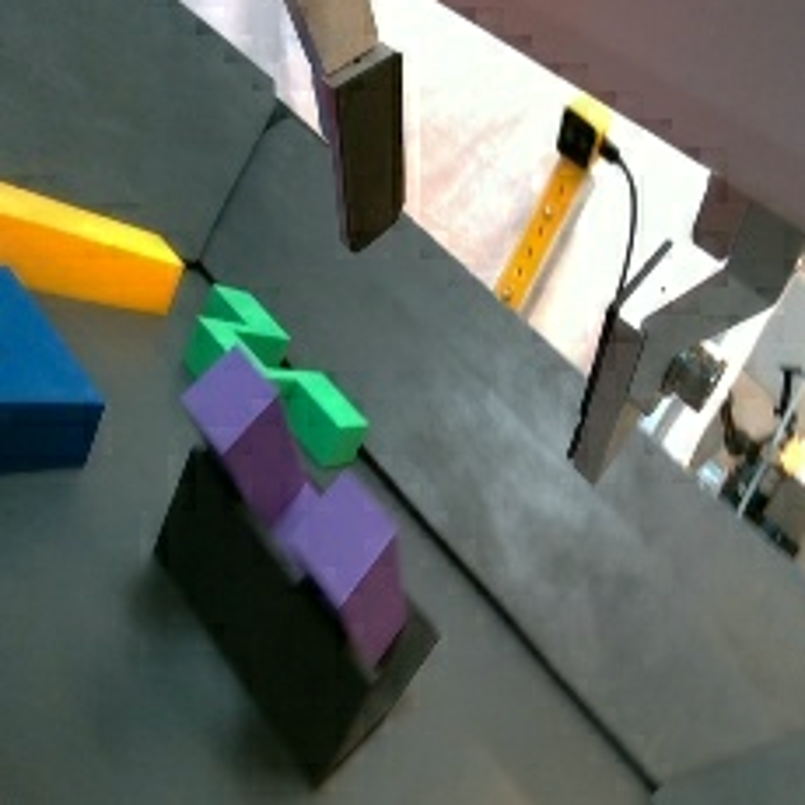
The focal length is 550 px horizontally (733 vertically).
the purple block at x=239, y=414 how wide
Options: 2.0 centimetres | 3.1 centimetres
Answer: 3.1 centimetres
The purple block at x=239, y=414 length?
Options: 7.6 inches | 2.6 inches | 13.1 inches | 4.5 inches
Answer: 2.6 inches
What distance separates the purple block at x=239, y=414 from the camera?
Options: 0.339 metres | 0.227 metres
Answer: 0.227 metres
